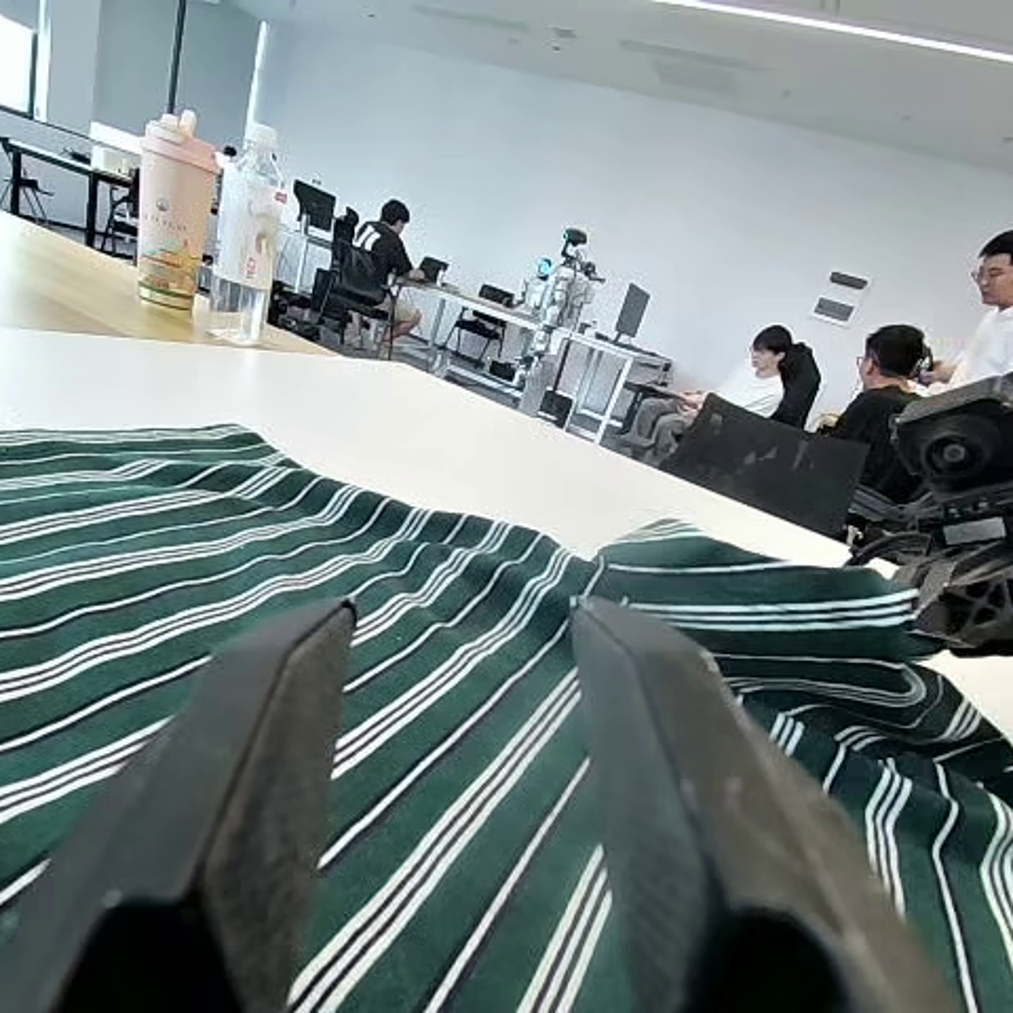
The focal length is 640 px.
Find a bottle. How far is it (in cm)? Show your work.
Pixel: (254, 199)
Edge pixels: (218, 229), (277, 238)
Size in the image = sqrt((277 - 218)**2 + (238 - 229)**2) = 60 px
Real size ~ 5.6 cm
Distance = focal length * real size / size in the image = 640 * 5.6 / 60 = 59.7 cm
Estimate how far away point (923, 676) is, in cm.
25.9
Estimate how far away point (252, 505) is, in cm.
32.0
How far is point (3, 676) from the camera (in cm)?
17.0
